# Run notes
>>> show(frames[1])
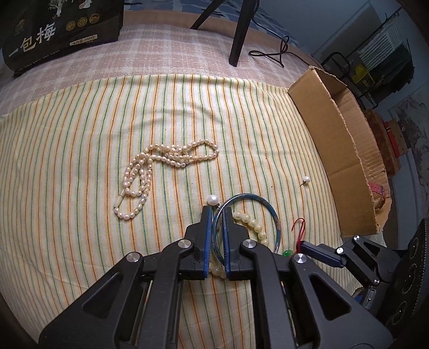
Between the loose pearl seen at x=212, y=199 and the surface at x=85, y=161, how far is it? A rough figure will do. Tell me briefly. Just about 0.11 metres.
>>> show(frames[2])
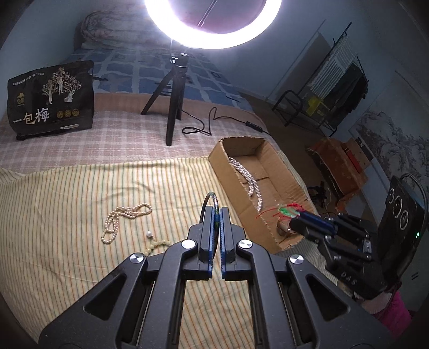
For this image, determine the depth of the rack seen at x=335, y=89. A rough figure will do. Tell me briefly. Maybe 1.61 metres.
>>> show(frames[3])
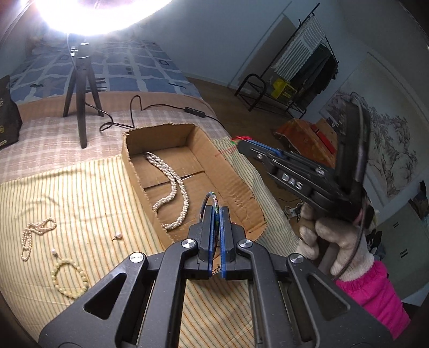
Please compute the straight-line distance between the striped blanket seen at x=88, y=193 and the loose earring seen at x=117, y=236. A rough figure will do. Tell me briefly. Best guess: 0.09 metres.
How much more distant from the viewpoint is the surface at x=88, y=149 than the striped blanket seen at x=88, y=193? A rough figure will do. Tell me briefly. About 0.05 metres further away.
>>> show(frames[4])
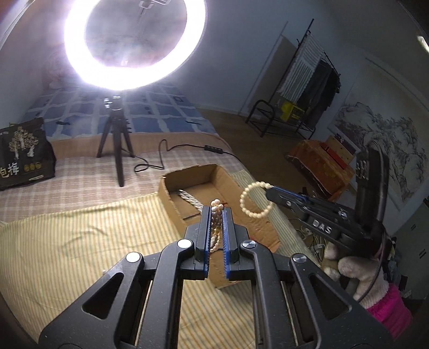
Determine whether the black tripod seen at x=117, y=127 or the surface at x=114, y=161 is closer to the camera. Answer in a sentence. The black tripod seen at x=117, y=127 is closest.
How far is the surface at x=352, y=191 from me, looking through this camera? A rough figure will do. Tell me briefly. Around 2.04 metres.
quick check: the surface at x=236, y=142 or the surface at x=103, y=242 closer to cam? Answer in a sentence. Pretty sure it's the surface at x=103, y=242.
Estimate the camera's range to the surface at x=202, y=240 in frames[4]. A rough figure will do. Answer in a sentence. The surface at x=202, y=240 in frames[4] sits about 0.08 metres away.
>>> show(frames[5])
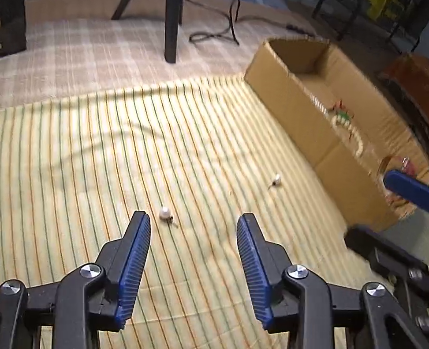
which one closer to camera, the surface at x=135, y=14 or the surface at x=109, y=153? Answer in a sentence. It's the surface at x=109, y=153.
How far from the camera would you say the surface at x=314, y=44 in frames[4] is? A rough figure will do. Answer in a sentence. That's 1.28 metres.
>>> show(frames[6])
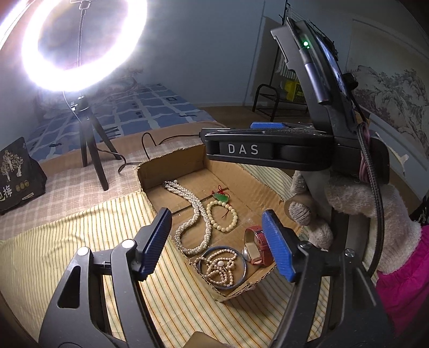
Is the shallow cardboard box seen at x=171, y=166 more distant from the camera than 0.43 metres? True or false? False
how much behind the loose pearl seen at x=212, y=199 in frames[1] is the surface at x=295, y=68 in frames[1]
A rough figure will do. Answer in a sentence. The surface at x=295, y=68 in frames[1] is farther by 0.17 metres.
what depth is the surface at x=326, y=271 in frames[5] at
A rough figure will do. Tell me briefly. 0.23 metres or so.
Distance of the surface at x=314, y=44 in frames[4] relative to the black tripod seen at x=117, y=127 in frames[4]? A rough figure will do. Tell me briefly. About 2.22 metres apart.
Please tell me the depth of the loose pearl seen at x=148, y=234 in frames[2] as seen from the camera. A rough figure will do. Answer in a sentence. It's roughly 0.22 metres from the lens.
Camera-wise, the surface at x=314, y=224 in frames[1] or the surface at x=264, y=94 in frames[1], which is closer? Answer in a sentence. It's the surface at x=314, y=224 in frames[1].
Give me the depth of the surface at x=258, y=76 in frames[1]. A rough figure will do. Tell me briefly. Close to 0.22 metres.
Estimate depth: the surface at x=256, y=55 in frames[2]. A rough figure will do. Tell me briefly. Close to 1.49 metres.
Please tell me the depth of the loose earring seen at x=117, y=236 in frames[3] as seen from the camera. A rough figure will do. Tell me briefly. 0.20 metres from the camera.
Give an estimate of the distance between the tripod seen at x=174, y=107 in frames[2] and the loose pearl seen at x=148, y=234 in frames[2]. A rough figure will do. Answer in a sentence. It comes to 0.26 metres.
